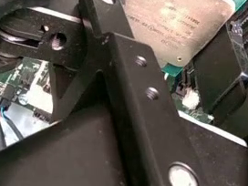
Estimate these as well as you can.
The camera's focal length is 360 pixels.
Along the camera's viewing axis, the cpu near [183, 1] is 14 cm out.
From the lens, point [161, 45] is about 16 cm away.
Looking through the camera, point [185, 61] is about 16 cm away.
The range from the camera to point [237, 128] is 12 cm.
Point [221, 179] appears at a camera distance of 8 cm.
